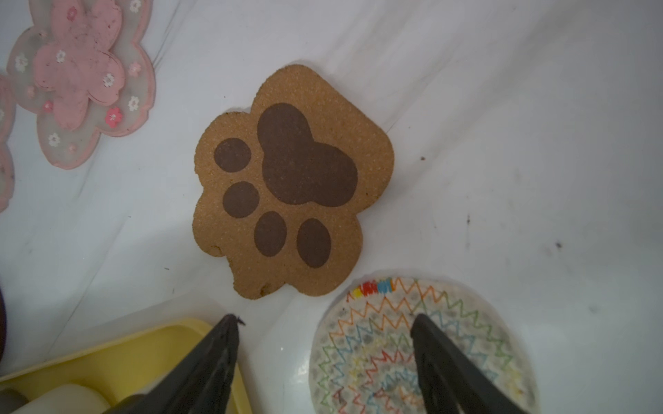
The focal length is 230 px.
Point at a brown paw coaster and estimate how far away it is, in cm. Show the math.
Location: (294, 179)
Edge pixels: (227, 258), (358, 109)
Apparent size = √((358 - 227)² + (258 - 109)²) = 198 px
Real size ≈ 11.3 cm
Distance from the camera = focal length × real size / apparent size = 230 × 11.3 / 198 = 13.1 cm
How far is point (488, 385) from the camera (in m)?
0.060
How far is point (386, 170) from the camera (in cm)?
12.0
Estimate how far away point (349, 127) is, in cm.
12.5
